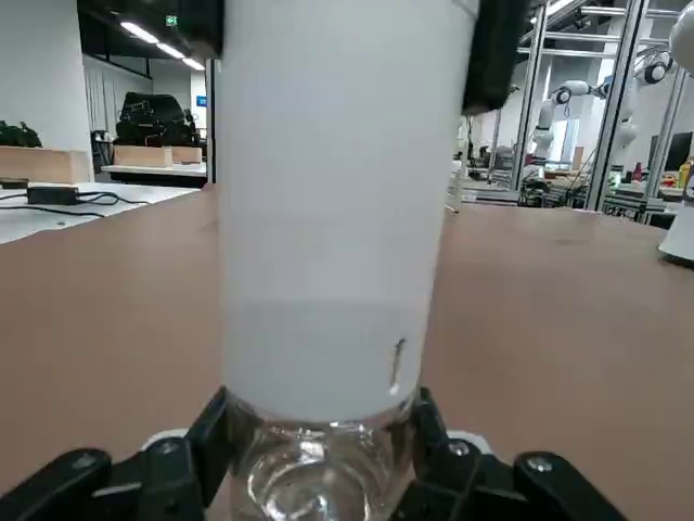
Q1. Compute the depth of the white lid at pixel (x=331, y=195) in camera coordinates. Use cm.
A1. 10.1

Q2. Could you estimate how far point (x=633, y=494) is from the camera (cm)?
A2. 18.5

Q3. Point (x=260, y=377): more than 20 centimeters from the lens or not? Write 1 for yes and 0 for no.
A3. 0

Q4. Depth of point (x=484, y=257) from the viewer (cm)?
A4. 60.6

Q5. Can you tell how far point (x=669, y=432) is from the camera (cm)?
A5. 23.0

Q6. Could you check which is nearer to the camera, point (x=294, y=204) or point (x=548, y=266)?
A6. point (x=294, y=204)

Q7. How far is point (x=346, y=277) from me, looking through this camera (cm)?
A7. 10.7

Q8. Please give distance of point (x=346, y=277) from the white lid at pixel (x=331, y=195). Use cm.
A8. 2.1

